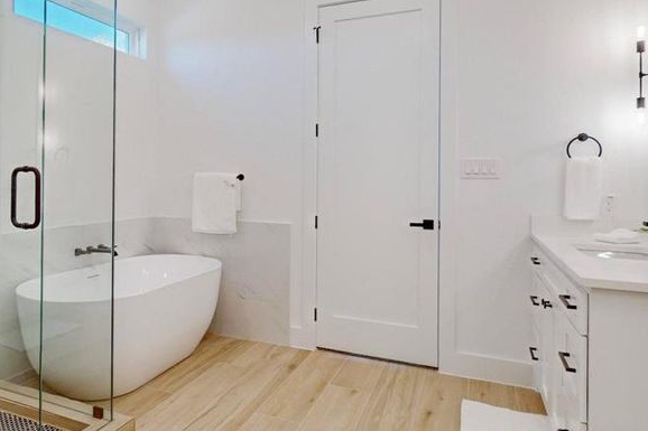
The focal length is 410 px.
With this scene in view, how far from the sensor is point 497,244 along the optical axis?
2.33 m

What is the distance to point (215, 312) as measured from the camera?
3.16m

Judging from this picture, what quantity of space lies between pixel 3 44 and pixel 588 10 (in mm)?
3076

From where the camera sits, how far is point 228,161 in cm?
305

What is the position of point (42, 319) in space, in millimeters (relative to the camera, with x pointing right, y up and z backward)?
(-1259, -453, -2031)

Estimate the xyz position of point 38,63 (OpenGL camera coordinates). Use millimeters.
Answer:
(-1489, 814, -2231)

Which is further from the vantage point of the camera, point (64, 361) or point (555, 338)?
point (64, 361)

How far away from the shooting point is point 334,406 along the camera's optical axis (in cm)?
221

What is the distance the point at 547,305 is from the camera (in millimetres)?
1792

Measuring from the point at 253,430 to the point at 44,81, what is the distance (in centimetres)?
181

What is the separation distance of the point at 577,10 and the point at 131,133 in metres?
3.02

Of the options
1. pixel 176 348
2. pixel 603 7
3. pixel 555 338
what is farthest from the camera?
pixel 176 348

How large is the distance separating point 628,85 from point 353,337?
215 centimetres

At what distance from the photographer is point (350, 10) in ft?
8.38

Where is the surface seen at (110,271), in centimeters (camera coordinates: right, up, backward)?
(-109, -27, -227)

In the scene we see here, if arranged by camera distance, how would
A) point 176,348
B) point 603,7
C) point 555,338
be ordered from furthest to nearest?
point 176,348
point 603,7
point 555,338

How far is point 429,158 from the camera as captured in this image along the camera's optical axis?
8.00ft

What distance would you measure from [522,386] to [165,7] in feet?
11.7

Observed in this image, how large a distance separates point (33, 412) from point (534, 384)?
2.44 meters

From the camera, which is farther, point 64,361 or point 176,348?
point 176,348

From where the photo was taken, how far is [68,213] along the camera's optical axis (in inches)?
97.2

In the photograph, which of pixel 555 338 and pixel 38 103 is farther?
pixel 38 103

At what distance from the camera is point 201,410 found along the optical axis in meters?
2.21
